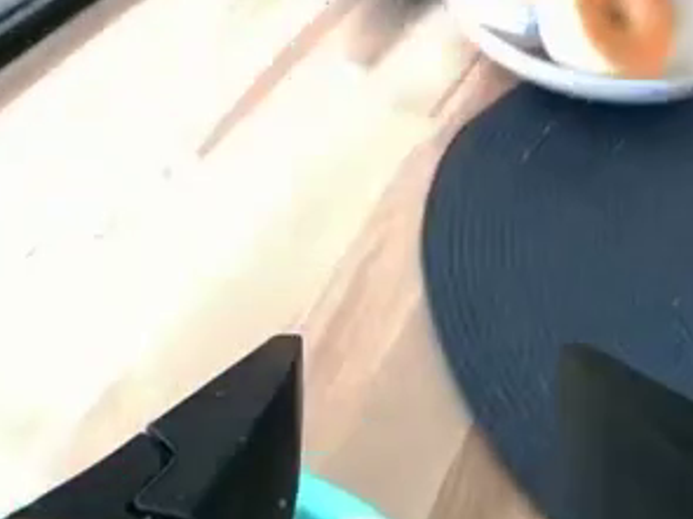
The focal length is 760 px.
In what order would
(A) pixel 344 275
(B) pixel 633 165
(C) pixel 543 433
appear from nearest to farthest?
1. (C) pixel 543 433
2. (A) pixel 344 275
3. (B) pixel 633 165

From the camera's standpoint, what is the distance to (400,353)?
1.140 ft

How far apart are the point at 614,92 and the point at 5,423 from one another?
1.159ft

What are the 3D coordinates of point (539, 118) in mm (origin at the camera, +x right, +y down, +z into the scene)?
(118, -86, 461)

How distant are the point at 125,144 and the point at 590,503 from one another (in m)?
0.38

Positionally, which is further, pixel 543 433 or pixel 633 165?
pixel 633 165

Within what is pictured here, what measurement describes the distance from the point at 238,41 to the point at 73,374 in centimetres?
25.9

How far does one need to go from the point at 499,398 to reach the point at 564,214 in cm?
12.4

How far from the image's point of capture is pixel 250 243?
1.262ft

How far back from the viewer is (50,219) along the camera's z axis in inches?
15.25

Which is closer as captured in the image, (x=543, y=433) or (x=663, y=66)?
(x=543, y=433)

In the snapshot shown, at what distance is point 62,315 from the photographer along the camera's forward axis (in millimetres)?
351

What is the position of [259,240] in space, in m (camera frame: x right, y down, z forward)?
(-0.043, -0.010, 0.386)

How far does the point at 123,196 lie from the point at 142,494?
355mm

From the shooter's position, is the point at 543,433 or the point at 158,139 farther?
the point at 158,139

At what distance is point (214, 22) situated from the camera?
0.51m

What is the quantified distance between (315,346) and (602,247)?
0.526ft

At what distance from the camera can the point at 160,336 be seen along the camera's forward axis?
34.7cm

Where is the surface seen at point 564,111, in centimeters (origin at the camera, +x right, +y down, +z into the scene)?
(13.6, -9.2, 46.6)

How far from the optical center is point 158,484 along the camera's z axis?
64 mm

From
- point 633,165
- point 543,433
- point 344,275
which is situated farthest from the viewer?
point 633,165

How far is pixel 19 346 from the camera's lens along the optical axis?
34.0 cm

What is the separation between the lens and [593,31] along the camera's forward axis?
17.04 inches
